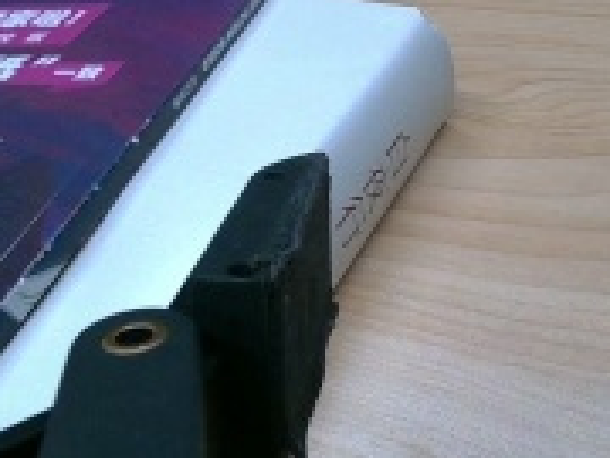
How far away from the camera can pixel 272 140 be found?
17.6 cm

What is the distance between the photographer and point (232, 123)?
18.3 cm

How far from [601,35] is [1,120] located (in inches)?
7.56

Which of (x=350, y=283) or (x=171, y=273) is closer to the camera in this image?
(x=171, y=273)

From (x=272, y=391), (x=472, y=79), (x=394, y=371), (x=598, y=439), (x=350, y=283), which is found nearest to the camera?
(x=272, y=391)

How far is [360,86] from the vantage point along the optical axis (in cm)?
18.5

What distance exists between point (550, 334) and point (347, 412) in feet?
0.165

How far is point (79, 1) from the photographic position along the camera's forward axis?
0.227 metres

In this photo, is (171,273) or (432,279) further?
(432,279)

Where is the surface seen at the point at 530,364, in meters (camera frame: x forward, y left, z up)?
(0.163, -0.051, -0.031)

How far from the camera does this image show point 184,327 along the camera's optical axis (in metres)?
0.074

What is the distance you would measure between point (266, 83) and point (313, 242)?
11.1 cm

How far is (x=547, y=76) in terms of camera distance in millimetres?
236

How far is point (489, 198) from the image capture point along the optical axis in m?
0.202

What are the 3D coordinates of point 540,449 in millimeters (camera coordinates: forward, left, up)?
(149, -49, -46)

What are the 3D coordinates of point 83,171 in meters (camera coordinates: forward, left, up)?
(0.167, 0.047, 0.013)

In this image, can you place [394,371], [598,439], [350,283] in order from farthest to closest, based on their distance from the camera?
[350,283] → [394,371] → [598,439]

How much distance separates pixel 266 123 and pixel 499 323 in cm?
7.4

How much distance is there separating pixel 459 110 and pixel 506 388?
0.103 meters

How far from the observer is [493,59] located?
24.9 cm

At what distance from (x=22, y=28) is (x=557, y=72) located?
16.5 cm

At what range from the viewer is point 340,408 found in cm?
16.6
